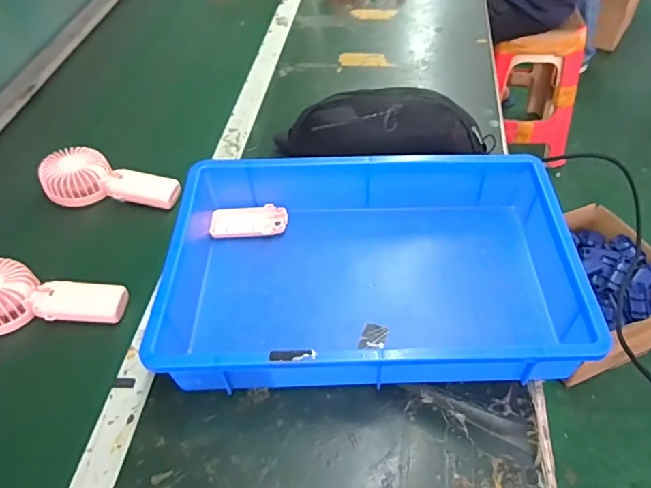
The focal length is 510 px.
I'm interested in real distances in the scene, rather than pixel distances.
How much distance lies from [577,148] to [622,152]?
0.151 metres

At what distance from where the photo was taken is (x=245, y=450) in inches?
18.75

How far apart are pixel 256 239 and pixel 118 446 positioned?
0.914 ft

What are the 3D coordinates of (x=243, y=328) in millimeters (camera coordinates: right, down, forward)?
(-87, 92, 556)

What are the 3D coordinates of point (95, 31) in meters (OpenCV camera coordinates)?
(-0.438, -0.408, 1.057)

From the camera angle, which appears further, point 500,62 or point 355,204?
point 500,62

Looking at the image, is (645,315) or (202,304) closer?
(202,304)

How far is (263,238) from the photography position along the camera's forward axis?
651 mm

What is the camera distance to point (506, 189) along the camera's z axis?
646 millimetres

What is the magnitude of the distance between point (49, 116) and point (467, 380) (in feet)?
2.498

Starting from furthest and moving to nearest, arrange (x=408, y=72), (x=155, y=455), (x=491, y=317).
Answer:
1. (x=408, y=72)
2. (x=491, y=317)
3. (x=155, y=455)

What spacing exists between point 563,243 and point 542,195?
0.080 m

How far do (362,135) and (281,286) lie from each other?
0.259 metres

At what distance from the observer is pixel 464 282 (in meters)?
0.601

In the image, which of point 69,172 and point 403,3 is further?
point 403,3

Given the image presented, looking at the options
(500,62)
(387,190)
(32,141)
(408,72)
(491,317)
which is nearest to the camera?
(491,317)

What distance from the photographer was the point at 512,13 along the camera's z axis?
4.708 ft

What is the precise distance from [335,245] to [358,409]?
22.3 centimetres

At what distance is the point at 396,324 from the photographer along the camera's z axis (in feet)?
1.833

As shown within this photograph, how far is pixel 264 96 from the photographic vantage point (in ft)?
2.914

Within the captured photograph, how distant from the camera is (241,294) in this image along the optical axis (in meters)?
0.595

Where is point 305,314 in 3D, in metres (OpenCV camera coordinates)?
(-0.021, 0.080, 0.571)

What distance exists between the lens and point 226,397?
51.4 centimetres
